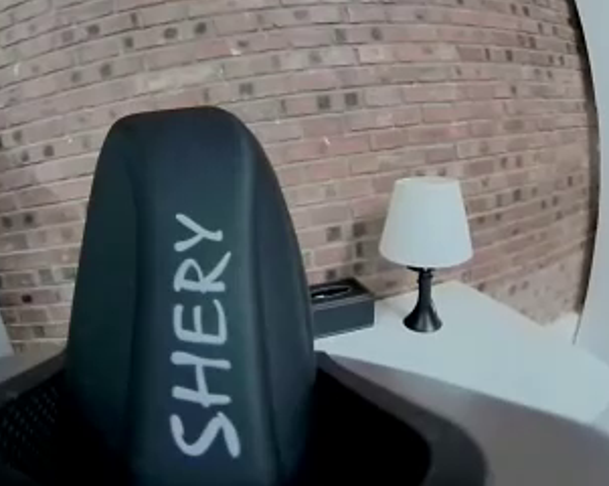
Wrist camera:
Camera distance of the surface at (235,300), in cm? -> 8.4
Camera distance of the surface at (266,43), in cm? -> 69.7
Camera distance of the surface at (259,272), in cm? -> 9.3
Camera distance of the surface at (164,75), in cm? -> 63.9
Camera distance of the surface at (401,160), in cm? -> 89.4
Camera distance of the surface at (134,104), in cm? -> 63.4
